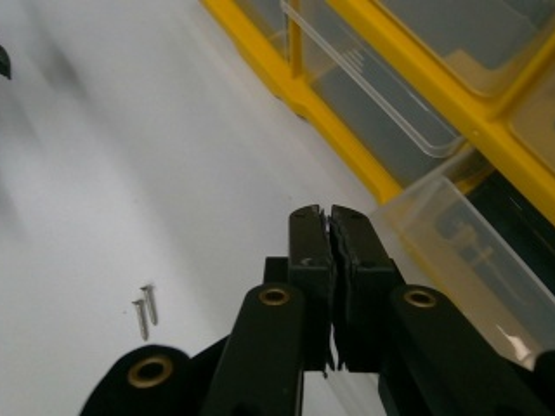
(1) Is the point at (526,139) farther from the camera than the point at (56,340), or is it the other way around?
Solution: The point at (56,340)
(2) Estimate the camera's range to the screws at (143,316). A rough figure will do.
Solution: 233 mm
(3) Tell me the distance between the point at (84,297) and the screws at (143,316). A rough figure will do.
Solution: 41 mm
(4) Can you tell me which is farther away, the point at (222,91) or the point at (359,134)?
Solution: The point at (222,91)
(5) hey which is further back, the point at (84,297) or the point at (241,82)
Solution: The point at (241,82)
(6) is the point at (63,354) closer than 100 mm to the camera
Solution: No
